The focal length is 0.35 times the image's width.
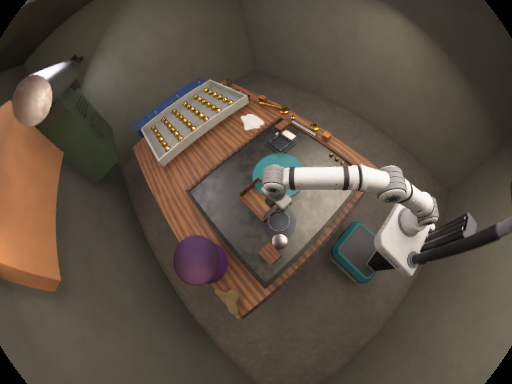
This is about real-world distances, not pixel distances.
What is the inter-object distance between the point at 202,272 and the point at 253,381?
158.2 cm

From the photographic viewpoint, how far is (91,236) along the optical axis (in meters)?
1.04

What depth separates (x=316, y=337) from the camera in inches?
50.26

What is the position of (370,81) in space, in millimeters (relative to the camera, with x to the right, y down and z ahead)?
(1536, -1482, 1750)

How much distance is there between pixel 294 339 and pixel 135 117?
378.7cm

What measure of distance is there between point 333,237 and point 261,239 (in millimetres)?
1062

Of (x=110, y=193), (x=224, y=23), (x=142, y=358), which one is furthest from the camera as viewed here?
(x=224, y=23)

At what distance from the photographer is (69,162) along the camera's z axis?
107.3 cm

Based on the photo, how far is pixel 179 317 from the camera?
1.33 m

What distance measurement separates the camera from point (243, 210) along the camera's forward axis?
3.578ft

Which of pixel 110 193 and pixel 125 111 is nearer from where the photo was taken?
pixel 110 193

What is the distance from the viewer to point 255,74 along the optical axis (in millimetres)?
3307

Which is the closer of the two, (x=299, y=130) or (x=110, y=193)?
(x=299, y=130)

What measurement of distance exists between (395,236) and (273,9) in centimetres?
332.8

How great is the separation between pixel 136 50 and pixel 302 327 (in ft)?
13.31

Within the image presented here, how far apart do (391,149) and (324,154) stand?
173.5 cm

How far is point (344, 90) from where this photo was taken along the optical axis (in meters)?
2.22

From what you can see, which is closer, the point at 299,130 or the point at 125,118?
the point at 299,130

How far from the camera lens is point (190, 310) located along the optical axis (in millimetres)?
1567

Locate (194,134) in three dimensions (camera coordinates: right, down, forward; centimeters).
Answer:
(-51.2, -47.9, 138.9)

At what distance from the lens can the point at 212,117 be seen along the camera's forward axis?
1.41 meters

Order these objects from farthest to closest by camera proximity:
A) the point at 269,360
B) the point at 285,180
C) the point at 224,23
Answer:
the point at 224,23 → the point at 269,360 → the point at 285,180

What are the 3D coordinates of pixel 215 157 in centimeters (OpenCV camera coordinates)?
(-31.4, -26.7, 135.4)
